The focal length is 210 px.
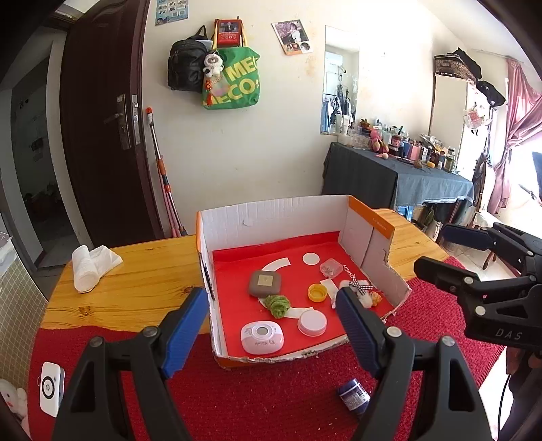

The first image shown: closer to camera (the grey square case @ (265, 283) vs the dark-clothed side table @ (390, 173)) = grey square case
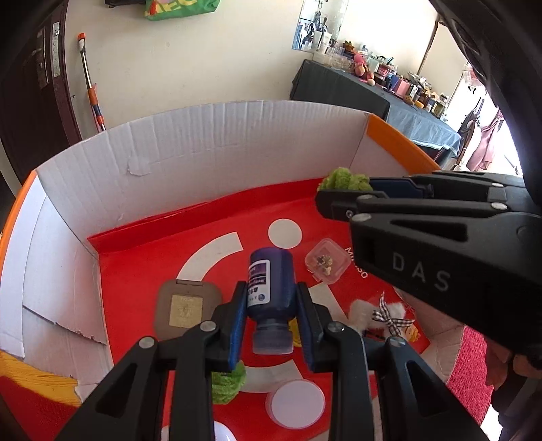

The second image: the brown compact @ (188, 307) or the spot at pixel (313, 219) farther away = spot at pixel (313, 219)
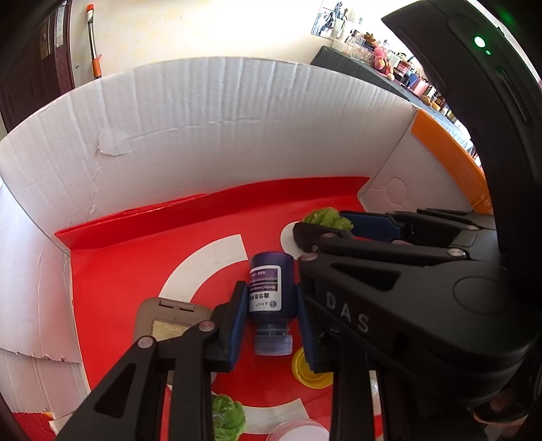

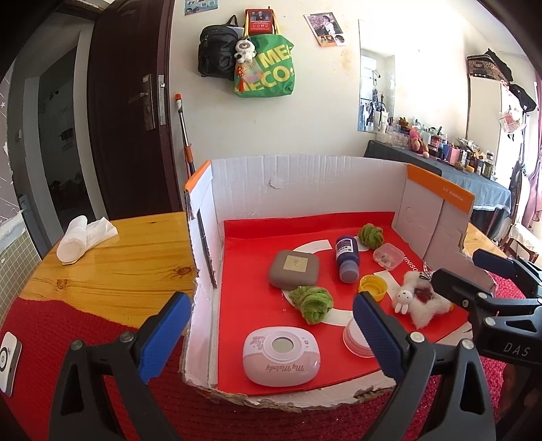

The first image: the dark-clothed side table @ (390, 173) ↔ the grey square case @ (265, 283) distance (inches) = 35.6
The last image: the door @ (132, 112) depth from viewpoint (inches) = 26.4
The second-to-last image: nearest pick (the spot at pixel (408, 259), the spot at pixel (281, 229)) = spot at pixel (408, 259)
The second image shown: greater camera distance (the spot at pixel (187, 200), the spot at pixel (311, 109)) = spot at pixel (187, 200)
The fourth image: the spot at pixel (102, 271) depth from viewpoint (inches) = 8.7
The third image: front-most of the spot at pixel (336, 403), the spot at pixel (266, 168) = spot at pixel (336, 403)
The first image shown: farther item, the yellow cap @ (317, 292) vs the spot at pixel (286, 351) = yellow cap @ (317, 292)
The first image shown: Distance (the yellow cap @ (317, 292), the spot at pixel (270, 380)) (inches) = 6.1
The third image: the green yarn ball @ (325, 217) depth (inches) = 5.3
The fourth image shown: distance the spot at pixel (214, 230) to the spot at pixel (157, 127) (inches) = 30.2
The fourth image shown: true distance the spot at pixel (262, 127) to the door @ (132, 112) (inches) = 29.0
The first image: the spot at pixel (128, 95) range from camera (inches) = 22.2
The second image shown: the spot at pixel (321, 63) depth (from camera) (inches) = 33.8
